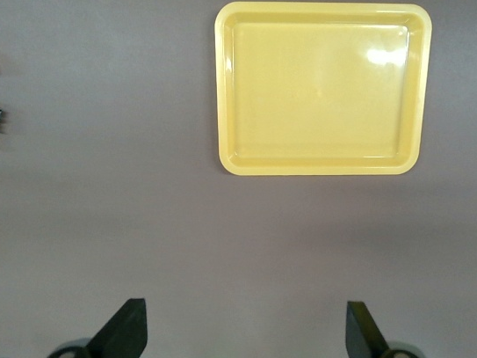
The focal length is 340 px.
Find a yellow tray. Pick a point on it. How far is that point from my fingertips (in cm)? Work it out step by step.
Where the fingertips would meet: at (249, 307), depth ~ 16.4 cm
Yellow tray: at (321, 81), depth ~ 56.2 cm
Forward = object depth - fingertip depth = 56.2 - 16.4 = 39.8 cm
Right of the fingertips ~ 9.2 cm
Down from the fingertips ~ -22.8 cm
Distance = sqrt(forward**2 + right**2 + down**2) = sqrt(39.8**2 + 9.2**2 + (-22.8)**2) = 46.8 cm
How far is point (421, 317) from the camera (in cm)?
67.5
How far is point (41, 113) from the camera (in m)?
0.560
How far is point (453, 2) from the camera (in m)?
0.539
